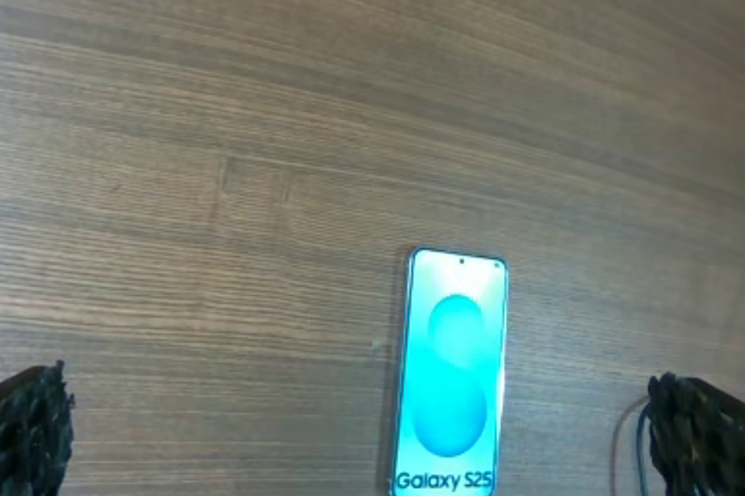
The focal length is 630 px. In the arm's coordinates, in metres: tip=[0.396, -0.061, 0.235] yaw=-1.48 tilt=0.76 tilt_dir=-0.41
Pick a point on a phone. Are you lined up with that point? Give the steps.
Phone: at (453, 382)
Spot straight below the gripper: (166, 330)
Offset right in the picture ~ 0.167 m
Offset up in the picture ~ -0.031 m
Picture right, in the arm's axes = (cos(yaw), sin(yaw)) = (cos(-1.48), sin(-1.48)) = (0.091, -0.996)
Picture up, in the arm's axes = (-sin(yaw), cos(yaw)) = (0.996, 0.091)
Move = offset right * picture right + offset up * picture up = 0.167 * (0.091, -0.996) + (-0.031) * (0.996, 0.091) = (-0.016, -0.169) m
New position = tip + move = (0.396, -0.061) + (-0.016, -0.169) = (0.380, -0.230) m
Distance to move = sqrt((-0.016)**2 + (-0.169)**2) = 0.170 m
Lined up (within 0.02 m)? 0.170 >= 0.02, so no
